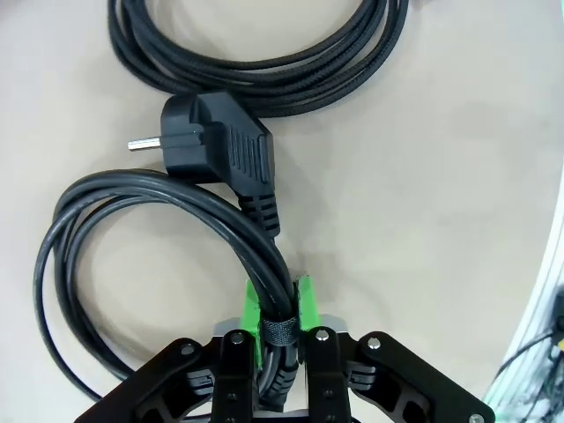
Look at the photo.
Range to point (x=34, y=70)? Give it in centimetres. Leave out the unit. 13.5
Figure out whether point (x=386, y=285) or point (x=269, y=114) is nearer the camera. point (x=269, y=114)
In this picture, how far from the camera is point (x=133, y=353)? Give it in centimetres. Leave out the unit. 17.7
Could you estimate how far point (x=276, y=130) is from the camera? Give it in centimetres. Leave out the unit. 14.6
I need to know: is point (x=397, y=114) over 20 cm from the camera? (yes/no) No
